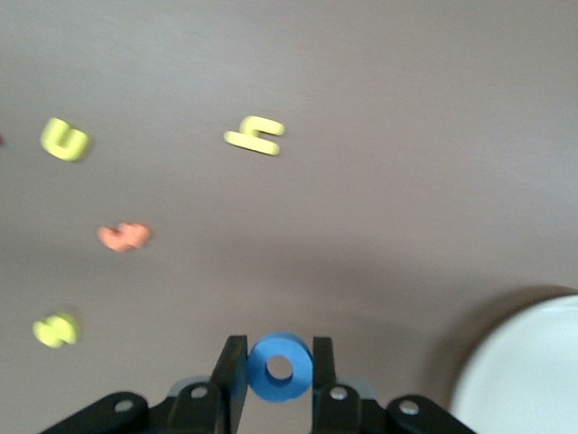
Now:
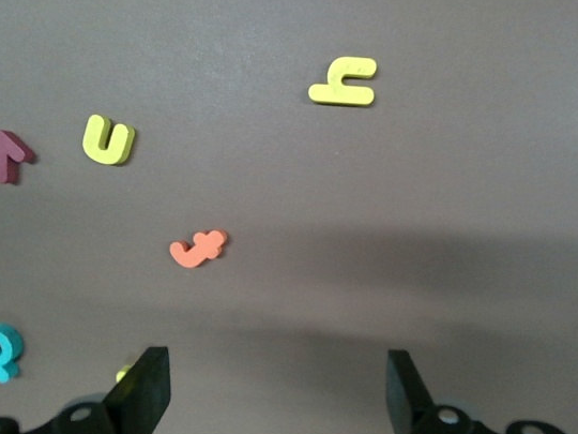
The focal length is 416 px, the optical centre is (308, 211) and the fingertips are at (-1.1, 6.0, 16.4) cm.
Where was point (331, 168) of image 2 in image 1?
[237, 193]
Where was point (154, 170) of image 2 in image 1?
[99, 170]
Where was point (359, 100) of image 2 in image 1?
[264, 149]
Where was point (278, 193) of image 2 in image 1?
[195, 205]
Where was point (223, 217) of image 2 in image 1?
[149, 215]
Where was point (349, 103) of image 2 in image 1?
[257, 150]
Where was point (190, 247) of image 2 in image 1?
[115, 233]
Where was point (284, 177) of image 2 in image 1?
[201, 193]
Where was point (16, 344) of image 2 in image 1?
out of view
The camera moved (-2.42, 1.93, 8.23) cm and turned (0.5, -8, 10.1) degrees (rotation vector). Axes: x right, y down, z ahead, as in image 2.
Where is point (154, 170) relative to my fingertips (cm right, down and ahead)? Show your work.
In image 1: (99, 170)
Lens distortion: small
Corrected for the turn = (99, 170) rotated by (-0.5, 8, -10.1) degrees = (164, 206)
Parallax in y = 206 - 170 = 36 px
Pixels from centre = 206 - 211 = -5 px
Depth = (focal length × move down - pixels from centre × move ahead) / parallax = (416 × 1.93 - (-5) × 8.23) / 36 = (802.88 - (-41.15)) / 36 = 844.03 / 36 = 23.4 cm
Right of the camera = (x - centre x) × depth / focal length = (154 - 308) × 23.4 / 416 = -8.7 cm
Down from the camera = (y - centre y) × depth / focal length = (170 - 211) × 23.4 / 416 = -2.3 cm
From the fingertips = (right, down, depth) - fingertips = (-8.7, -2.3, 23.4) - (-1.1, 6.0, 16.4) = (-7.6, -8.3, 7.0) cm
Between the fingers? no
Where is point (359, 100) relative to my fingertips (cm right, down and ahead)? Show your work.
In image 1: (264, 149)
Lens distortion: small
Corrected for the turn = (264, 149) rotated by (-0.5, 8, -10.1) degrees = (312, 157)
Parallax in y = 157 - 100 = 57 px
Pixels from centre = 157 - 211 = -54 px
Depth = (focal length × move down - pixels from centre × move ahead) / parallax = (416 × 1.93 - (-54) × 8.23) / 57 = (802.88 - (-444.42)) / 57 = 1247.3 / 57 = 21.9 cm
Right of the camera = (x - centre x) × depth / focal length = (359 - 308) × 21.9 / 416 = 2.7 cm
Down from the camera = (y - centre y) × depth / focal length = (100 - 211) × 21.9 / 416 = -5.8 cm
From the fingertips = (right, down, depth) - fingertips = (2.7, -5.8, 21.9) - (-1.1, 6.0, 16.4) = (3.8, -11.8, 5.5) cm
Between the fingers? no
